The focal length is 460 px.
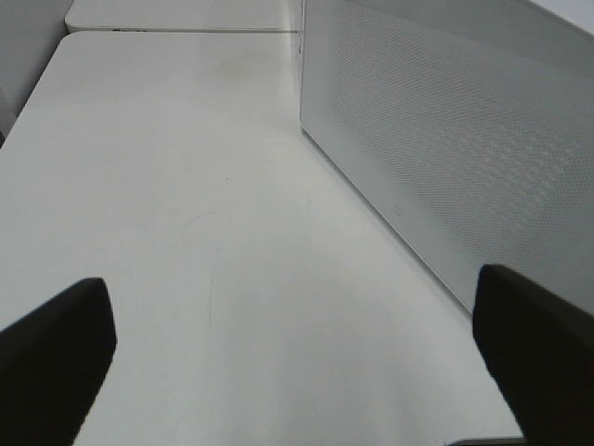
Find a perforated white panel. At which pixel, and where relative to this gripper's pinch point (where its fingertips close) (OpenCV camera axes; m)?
(445, 140), offset (0.111, -0.077, 0.218)

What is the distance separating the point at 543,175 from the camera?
0.903 feet

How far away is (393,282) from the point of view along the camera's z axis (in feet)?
1.374

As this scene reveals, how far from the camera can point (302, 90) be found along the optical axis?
0.511 meters

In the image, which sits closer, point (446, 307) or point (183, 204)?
point (446, 307)

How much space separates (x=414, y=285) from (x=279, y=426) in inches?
6.64

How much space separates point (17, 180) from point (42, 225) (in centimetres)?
7.7

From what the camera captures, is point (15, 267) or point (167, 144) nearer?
point (15, 267)

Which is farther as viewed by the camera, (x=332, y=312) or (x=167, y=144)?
(x=167, y=144)

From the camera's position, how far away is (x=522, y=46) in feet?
0.839

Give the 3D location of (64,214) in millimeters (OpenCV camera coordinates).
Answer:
(-232, 12, 464)

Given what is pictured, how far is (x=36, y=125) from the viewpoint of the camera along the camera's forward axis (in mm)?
553

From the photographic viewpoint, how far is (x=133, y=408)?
13.49 inches

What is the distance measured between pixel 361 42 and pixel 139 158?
28.0cm

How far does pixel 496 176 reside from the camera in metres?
0.308

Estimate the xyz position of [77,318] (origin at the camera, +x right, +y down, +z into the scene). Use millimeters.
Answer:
(-48, 26, 103)

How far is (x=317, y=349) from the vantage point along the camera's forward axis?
0.375 metres

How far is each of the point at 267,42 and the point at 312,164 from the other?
269 millimetres
